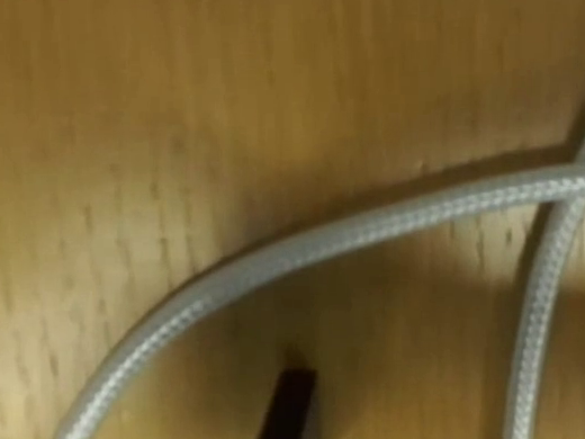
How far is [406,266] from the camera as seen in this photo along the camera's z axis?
15.2cm

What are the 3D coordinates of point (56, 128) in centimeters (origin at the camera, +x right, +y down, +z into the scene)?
(-3.9, -1.5, 14.7)

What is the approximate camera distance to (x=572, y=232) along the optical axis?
148mm

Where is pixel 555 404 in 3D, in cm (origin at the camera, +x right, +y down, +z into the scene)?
(5.2, 3.7, 15.8)

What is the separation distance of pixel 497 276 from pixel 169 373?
6.4cm

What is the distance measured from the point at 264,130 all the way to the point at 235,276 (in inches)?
1.05

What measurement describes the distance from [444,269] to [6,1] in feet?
0.286

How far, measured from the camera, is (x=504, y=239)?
5.98 inches

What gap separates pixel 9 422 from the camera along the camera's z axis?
157mm

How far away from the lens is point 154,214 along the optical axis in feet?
0.493

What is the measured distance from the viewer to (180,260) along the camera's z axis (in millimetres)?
152

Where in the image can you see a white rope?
(543, 295)

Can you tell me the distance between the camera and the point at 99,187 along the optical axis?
149mm

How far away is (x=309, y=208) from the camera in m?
0.150

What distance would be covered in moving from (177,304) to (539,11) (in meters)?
0.083
